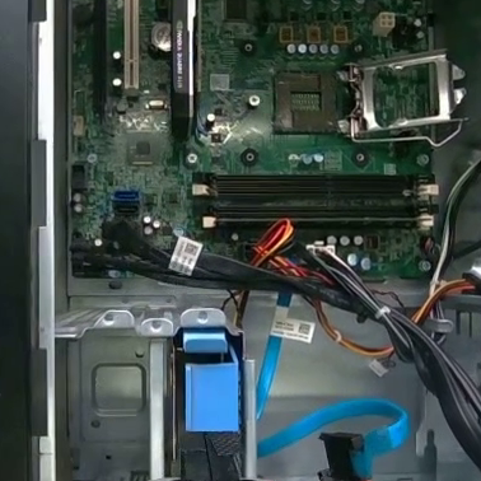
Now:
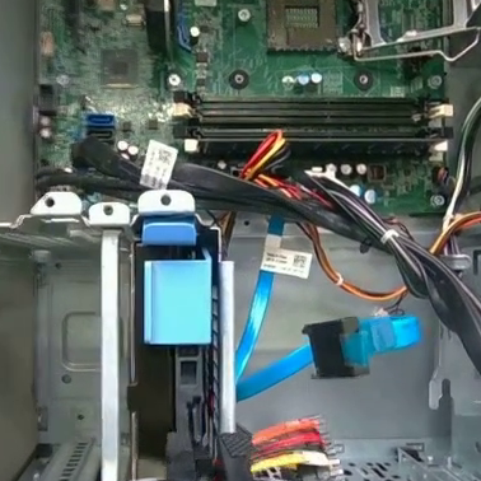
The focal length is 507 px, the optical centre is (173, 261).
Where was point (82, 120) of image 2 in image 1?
[109, 194]
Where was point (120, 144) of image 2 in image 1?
[145, 219]
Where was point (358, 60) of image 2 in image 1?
[355, 141]
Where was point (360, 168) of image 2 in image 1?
[357, 239]
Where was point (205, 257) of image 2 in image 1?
[233, 360]
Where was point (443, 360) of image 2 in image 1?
[428, 413]
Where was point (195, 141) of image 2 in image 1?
[212, 219]
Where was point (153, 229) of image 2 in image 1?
[193, 342]
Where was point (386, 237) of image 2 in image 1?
[379, 314]
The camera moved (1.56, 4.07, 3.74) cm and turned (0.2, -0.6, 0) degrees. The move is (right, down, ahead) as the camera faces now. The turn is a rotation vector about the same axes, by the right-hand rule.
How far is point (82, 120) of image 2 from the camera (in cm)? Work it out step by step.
Same point in image 1: (109, 194)
Lens distortion: small
With the camera's turn undone = (109, 194) rotated by (-0.2, 0.6, 0) degrees = (114, 196)
Parallax in y = 196 - 120 = 76 px
Pixels from centre = 196 - 261 = -65 px
Depth = (focal length * move down - pixels from centre * move ahead) / parallax = (507 * 4.07 - (-65) * 3.74) / 76 = (2063.49 - (-243.1)) / 76 = 2306.59 / 76 = 30.3 cm
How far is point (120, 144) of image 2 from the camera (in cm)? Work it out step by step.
Same point in image 1: (145, 219)
Lens distortion: small
With the camera's turn undone = (145, 219) rotated by (-0.2, 0.6, 0) degrees = (150, 221)
Parallax in y = 221 - 144 = 77 px
Pixels from centre = 221 - 261 = -40 px
Depth = (focal length * move down - pixels from centre * move ahead) / parallax = (507 * 4.07 - (-40) * 3.74) / 77 = (2063.49 - (-149.6)) / 77 = 2213.09 / 77 = 28.7 cm
